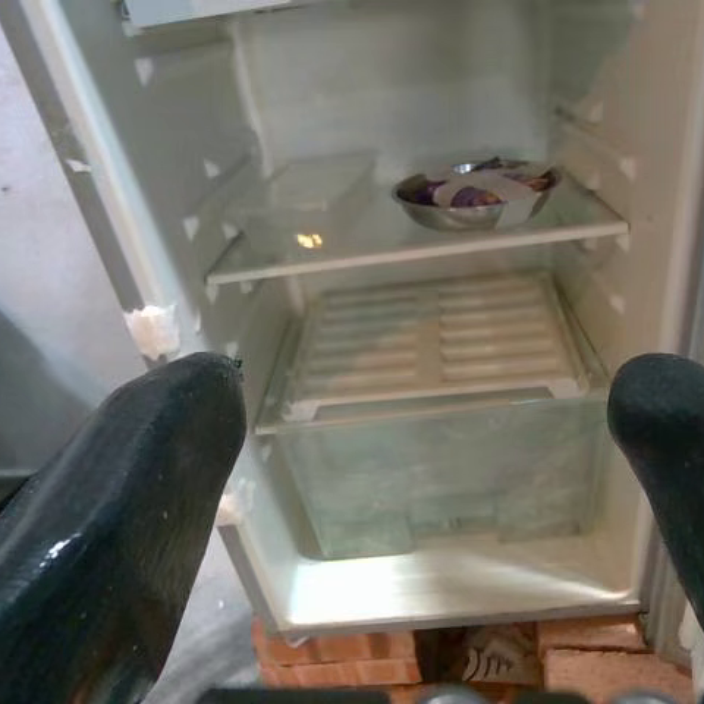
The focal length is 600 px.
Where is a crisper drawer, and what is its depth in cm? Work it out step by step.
Location: (511, 470)
Edges: (300, 493), (603, 462)
Span in pixels = sqrt((603 - 300)^2 + (493 - 462)^2) = 305 px
Actual span ≈ 33.1 cm
Distance = focal length * actual span / span in pixels = 600 * 33.1 / 305 = 65.1 cm
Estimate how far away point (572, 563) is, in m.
0.677
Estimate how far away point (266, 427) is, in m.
0.609
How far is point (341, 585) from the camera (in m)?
0.698
